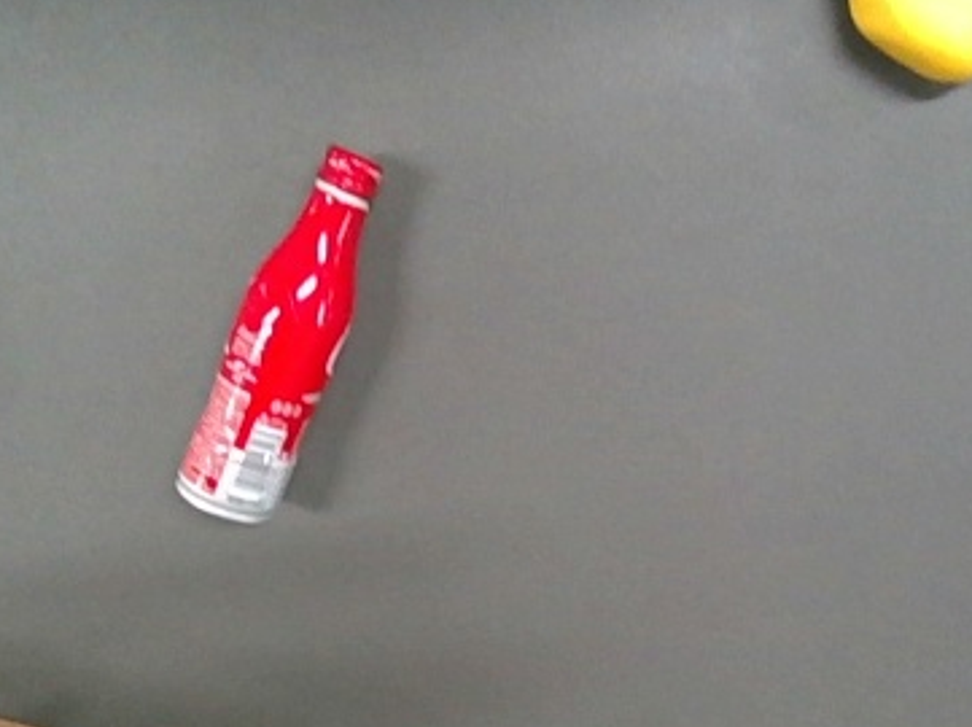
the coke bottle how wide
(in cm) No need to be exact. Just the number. 5
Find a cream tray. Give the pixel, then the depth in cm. Can't see any cream tray.
